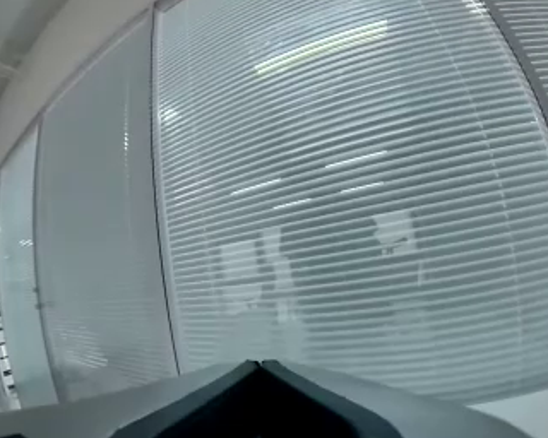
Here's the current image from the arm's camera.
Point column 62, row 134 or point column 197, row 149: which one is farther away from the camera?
Point column 62, row 134.
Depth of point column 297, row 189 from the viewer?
607 mm.
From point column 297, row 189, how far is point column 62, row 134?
1295 mm.
